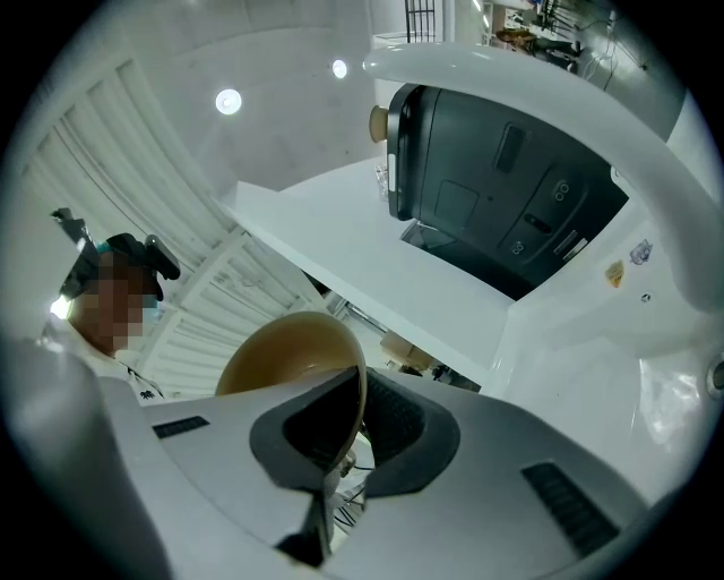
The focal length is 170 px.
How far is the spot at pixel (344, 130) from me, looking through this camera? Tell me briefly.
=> From the lens, the spot at pixel (344, 130) is about 130.4 in away.
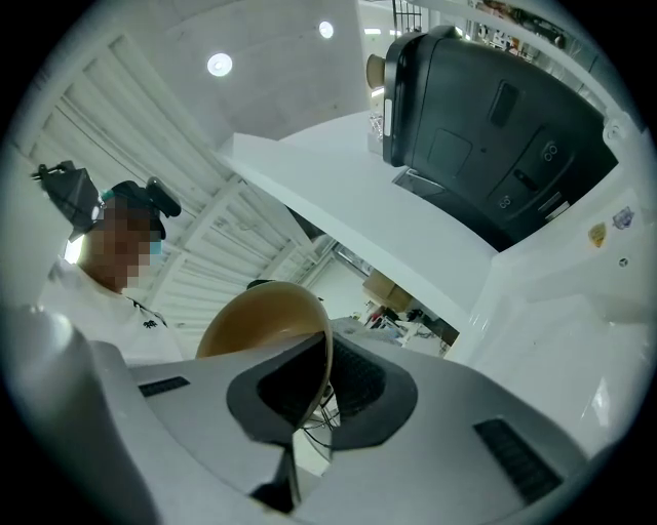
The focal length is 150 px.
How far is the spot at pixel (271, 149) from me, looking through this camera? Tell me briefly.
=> From the lens, the spot at pixel (271, 149) is about 29.2 in away.
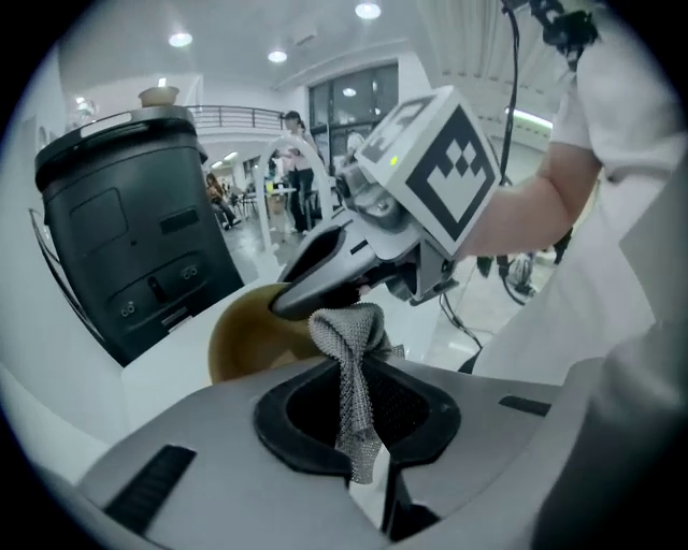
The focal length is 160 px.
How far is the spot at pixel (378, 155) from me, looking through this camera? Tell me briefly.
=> From the lens, the spot at pixel (378, 155) is about 2.9 in away.
